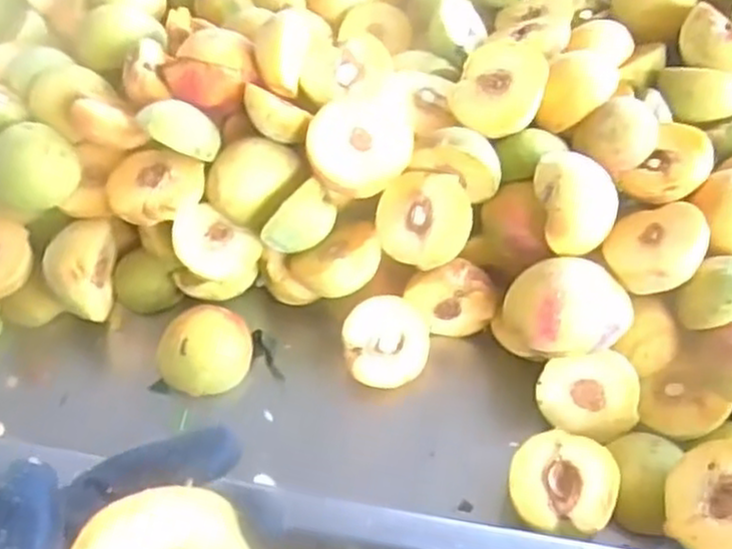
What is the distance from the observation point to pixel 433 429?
1.631ft

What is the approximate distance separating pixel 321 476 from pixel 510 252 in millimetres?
188

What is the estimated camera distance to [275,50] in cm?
50.6

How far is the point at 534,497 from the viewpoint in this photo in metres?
0.431

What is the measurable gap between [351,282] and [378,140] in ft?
0.311

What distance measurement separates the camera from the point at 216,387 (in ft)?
1.659

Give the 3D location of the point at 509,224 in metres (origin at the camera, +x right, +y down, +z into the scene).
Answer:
(0.095, -0.033, 0.500)

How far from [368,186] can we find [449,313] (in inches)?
4.07

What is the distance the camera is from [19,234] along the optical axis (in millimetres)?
517

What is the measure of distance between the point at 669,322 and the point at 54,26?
0.528 metres

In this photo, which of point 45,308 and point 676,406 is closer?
point 676,406

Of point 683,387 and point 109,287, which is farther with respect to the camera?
point 109,287

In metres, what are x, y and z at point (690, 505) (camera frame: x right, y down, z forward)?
(0.175, 0.125, 0.408)

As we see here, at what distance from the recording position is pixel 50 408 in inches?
19.82

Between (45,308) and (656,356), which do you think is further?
(45,308)

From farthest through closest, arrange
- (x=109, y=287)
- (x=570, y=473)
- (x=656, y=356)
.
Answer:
(x=109, y=287)
(x=656, y=356)
(x=570, y=473)

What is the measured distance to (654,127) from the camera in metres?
0.506

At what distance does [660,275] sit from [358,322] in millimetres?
188

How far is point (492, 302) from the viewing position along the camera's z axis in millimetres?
503

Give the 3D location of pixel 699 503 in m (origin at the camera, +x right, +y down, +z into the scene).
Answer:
(0.179, 0.123, 0.407)

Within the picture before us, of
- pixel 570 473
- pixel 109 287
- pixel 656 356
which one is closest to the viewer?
pixel 570 473

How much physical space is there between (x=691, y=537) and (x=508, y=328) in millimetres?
156

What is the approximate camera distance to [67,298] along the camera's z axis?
498 millimetres
